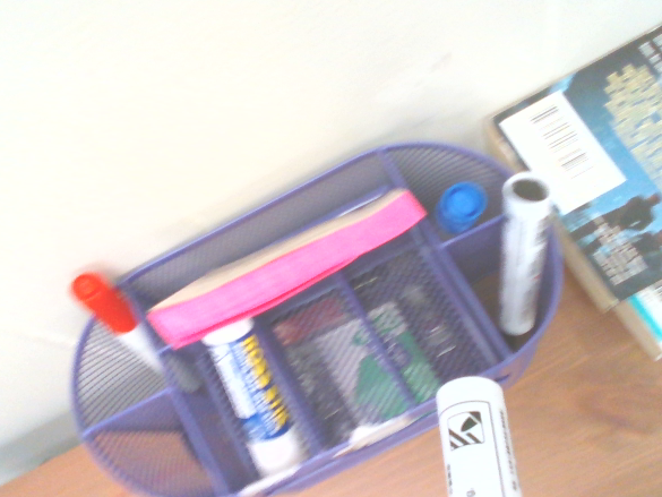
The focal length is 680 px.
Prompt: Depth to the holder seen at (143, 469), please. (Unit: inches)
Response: Estimated at 13.4 inches.

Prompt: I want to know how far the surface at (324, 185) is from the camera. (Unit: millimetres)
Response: 312 millimetres.

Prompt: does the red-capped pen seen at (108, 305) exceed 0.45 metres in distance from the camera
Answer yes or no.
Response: No.

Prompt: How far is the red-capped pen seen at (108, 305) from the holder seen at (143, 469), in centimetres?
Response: It's about 9.3 centimetres.

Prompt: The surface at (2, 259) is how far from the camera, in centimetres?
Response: Close to 26.3 centimetres.

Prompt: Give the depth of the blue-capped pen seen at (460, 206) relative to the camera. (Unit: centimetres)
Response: Maybe 32.0 centimetres.

